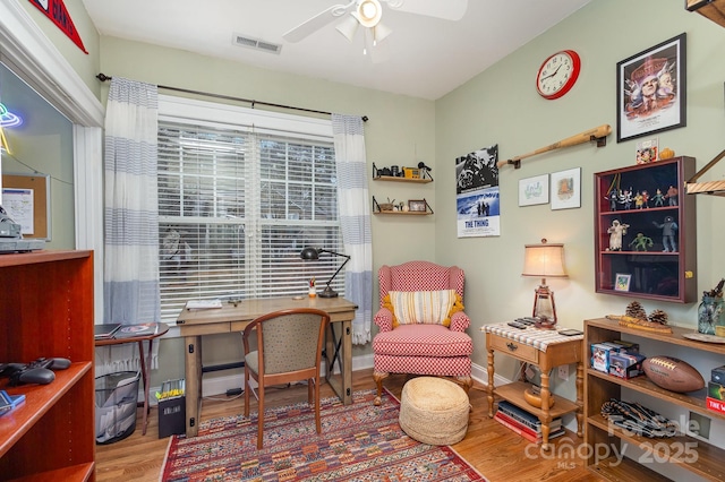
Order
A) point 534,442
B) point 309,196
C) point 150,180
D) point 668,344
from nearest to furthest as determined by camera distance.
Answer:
point 668,344
point 534,442
point 150,180
point 309,196

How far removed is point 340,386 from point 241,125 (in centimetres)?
237

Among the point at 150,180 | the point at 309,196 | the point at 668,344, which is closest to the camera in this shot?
the point at 668,344

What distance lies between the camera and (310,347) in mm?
2117

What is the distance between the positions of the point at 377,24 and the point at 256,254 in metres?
2.00

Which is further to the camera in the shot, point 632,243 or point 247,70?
point 247,70

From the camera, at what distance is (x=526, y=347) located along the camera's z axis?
2.05m

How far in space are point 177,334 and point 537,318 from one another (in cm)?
273

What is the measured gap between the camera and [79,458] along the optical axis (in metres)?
1.11

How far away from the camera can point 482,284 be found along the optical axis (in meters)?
2.96

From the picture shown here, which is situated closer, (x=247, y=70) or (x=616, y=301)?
(x=616, y=301)

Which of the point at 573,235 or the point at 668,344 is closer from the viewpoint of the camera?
the point at 668,344

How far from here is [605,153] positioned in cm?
202

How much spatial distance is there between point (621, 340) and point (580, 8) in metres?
2.10

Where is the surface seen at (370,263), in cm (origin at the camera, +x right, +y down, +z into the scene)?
(8, 21, 316)

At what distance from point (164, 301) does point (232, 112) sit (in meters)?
1.66

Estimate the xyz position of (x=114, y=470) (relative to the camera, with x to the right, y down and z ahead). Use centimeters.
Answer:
(-135, 126, 180)

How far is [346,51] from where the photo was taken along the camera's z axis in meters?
2.64

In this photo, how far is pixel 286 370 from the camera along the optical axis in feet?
6.79

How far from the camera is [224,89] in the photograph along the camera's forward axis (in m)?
2.78

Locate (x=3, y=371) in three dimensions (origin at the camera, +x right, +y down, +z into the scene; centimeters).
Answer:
(-104, 38, 95)

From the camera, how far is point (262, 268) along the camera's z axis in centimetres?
294

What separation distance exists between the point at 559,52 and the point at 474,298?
203 centimetres
